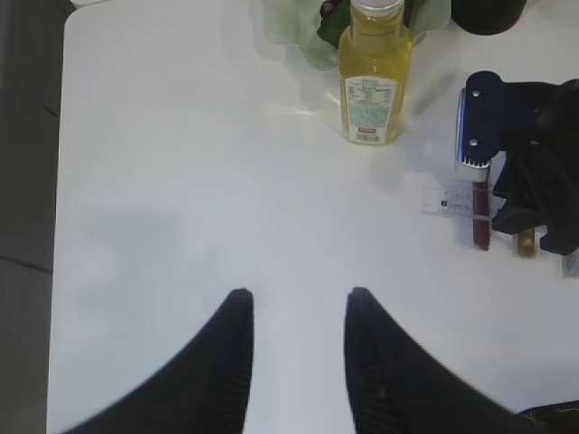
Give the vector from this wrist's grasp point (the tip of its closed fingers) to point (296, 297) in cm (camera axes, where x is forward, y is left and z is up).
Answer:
(32.3, -0.4, -6.4)

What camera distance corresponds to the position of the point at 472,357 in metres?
0.40

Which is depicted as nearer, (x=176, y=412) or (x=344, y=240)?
(x=176, y=412)

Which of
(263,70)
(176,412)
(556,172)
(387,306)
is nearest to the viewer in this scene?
(176,412)

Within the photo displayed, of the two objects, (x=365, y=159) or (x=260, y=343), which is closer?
(x=260, y=343)

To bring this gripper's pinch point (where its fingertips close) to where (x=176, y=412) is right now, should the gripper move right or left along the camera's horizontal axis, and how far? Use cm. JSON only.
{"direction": "left", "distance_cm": 1.9}

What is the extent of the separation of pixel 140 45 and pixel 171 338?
1.228ft

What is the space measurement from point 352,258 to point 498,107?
0.20 meters

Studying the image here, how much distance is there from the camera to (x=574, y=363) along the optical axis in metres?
0.39

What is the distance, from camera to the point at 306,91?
52.4 centimetres

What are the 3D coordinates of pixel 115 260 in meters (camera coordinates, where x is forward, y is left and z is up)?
(0.484, 0.189, -0.064)

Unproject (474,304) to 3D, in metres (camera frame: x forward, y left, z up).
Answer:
(0.418, -0.172, -0.095)

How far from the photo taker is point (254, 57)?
552 millimetres

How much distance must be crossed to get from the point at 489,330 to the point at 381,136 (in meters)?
0.21

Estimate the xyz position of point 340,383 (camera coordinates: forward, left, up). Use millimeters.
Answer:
(411, -46, -167)

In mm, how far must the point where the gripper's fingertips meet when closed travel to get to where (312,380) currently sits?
325

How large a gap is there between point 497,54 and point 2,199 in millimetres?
828

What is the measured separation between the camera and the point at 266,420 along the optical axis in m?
0.41

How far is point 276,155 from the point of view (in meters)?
0.50

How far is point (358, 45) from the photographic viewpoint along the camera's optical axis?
35.5cm

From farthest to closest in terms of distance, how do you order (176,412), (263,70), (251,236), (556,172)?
(263,70)
(251,236)
(556,172)
(176,412)

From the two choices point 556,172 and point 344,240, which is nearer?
point 556,172

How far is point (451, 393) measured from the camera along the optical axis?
0.07m

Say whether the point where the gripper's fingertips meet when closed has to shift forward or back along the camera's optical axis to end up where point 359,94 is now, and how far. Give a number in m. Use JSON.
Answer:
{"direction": "forward", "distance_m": 0.277}

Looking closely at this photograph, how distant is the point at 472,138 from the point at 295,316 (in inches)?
9.34

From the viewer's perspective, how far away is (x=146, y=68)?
0.57 meters

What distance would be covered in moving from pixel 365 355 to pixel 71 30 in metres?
0.66
